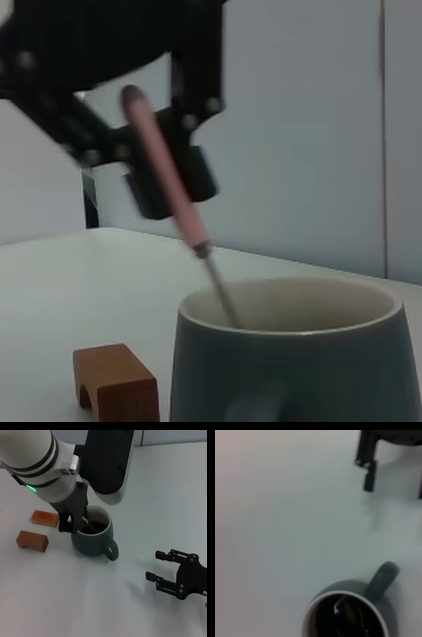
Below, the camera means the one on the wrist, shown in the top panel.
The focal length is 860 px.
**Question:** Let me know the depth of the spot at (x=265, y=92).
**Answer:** 30.4 inches

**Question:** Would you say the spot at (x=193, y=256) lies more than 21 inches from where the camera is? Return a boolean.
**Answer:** true

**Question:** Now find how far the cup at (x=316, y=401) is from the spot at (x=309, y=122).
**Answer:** 19.3 inches

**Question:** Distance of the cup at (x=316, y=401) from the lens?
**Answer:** 10.5 inches

